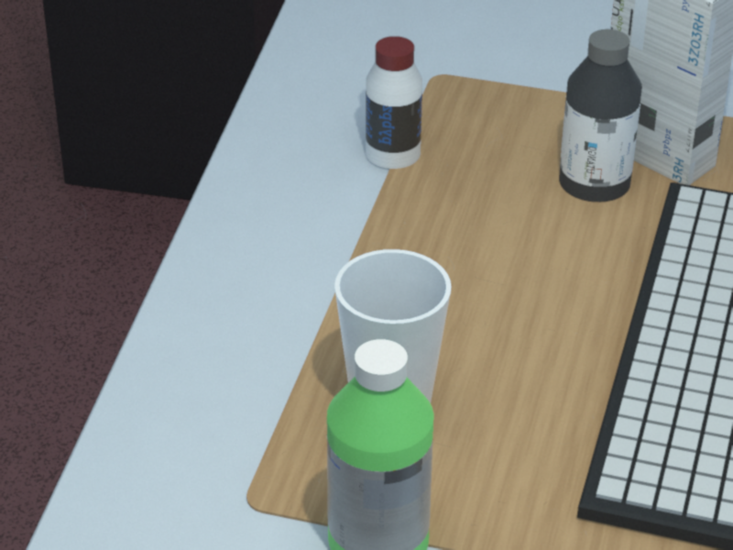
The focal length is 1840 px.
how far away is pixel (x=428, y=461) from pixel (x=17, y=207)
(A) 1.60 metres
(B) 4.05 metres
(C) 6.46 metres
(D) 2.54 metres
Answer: A
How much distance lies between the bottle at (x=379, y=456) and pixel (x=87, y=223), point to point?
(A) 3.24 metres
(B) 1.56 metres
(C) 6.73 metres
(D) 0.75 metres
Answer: B
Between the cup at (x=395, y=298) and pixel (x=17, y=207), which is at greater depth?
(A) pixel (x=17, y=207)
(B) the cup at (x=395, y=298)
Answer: A
